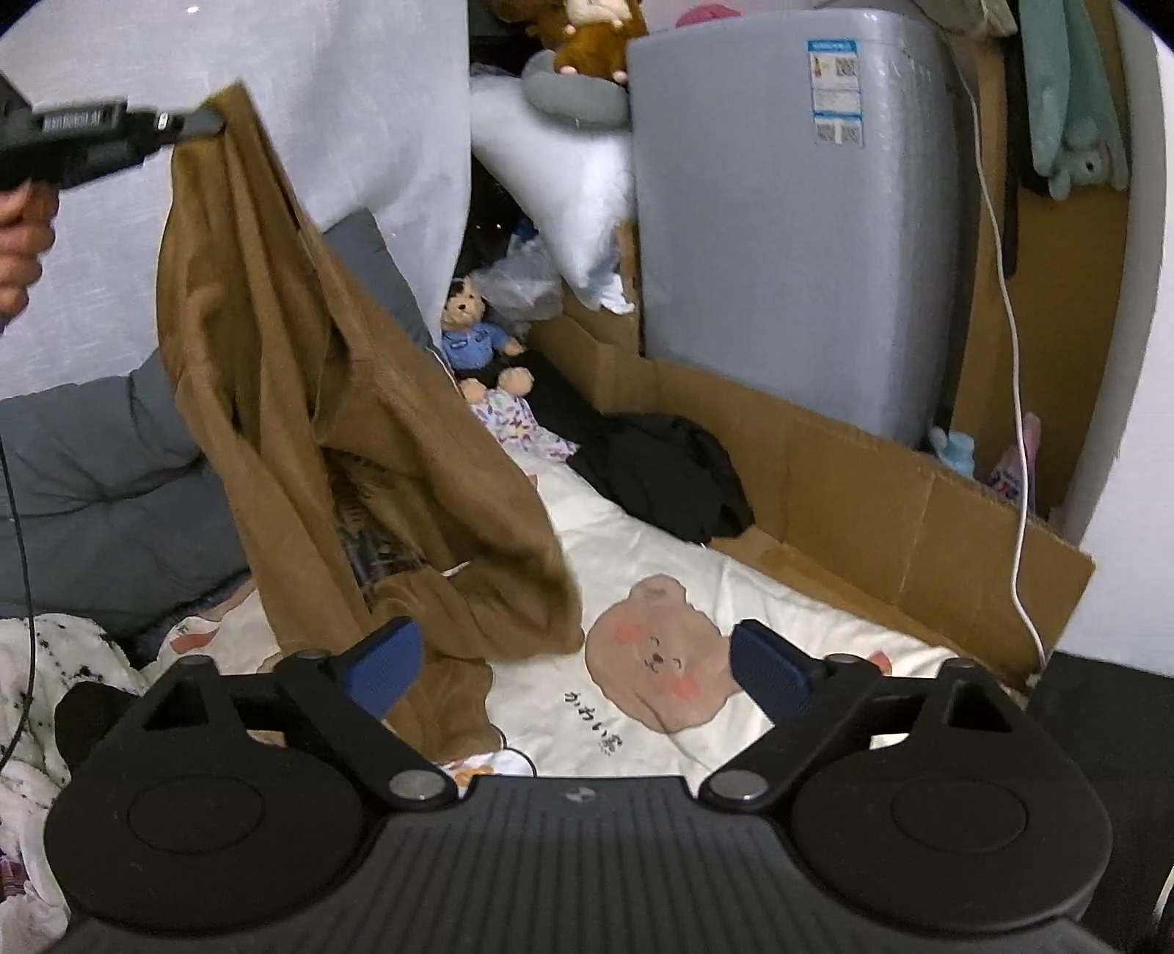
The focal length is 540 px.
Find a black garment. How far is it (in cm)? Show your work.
Position in the image: (660, 469)
Opposite edges: (606, 497), (645, 415)
Apparent span = √((645 − 606)² + (497 − 415)²) = 91 px
Physical span ≈ 14.5 cm
Distance = focal length × physical span / apparent span = 540 × 14.5 / 91 = 86.0 cm
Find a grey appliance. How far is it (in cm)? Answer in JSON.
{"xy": [792, 221], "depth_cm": 58.8}
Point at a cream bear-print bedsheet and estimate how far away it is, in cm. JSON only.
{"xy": [660, 587], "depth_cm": 70.2}
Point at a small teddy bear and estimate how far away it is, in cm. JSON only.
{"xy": [476, 337], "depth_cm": 102.0}
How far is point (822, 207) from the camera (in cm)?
54.6
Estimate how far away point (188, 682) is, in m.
0.065
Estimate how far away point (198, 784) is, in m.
0.044
